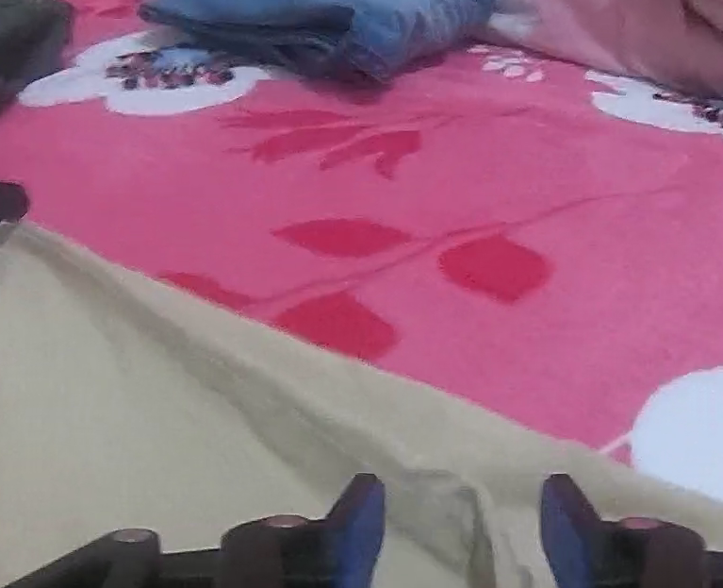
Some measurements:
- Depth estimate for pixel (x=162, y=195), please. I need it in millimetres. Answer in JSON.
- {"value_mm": 388}
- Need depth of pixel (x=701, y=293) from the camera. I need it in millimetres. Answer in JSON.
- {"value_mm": 313}
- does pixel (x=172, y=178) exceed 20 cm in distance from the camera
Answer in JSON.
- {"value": true}
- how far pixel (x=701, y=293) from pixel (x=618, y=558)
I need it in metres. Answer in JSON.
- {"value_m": 0.265}
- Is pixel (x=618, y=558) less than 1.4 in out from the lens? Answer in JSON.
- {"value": false}
